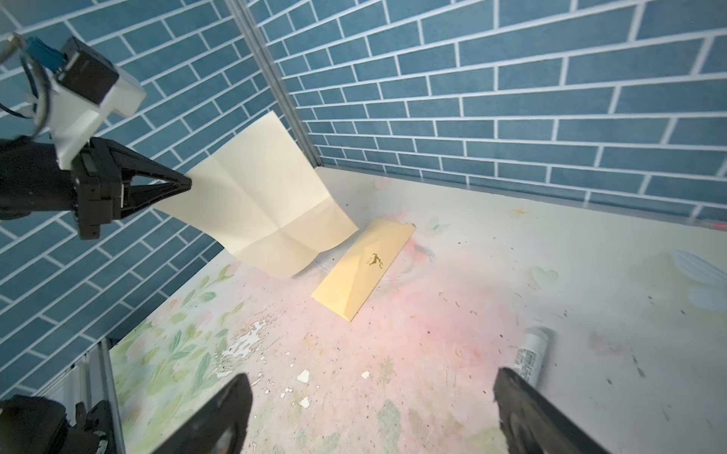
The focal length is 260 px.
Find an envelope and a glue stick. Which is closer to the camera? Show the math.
Envelope: pixel (365, 267), depth ≈ 50.2 cm
Glue stick: pixel (531, 354), depth ≈ 29.4 cm
Comparison: 29.4 < 50.2
Closer to the camera: glue stick
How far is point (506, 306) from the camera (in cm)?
36.4
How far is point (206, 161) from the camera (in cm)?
31.8
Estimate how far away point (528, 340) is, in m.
0.31
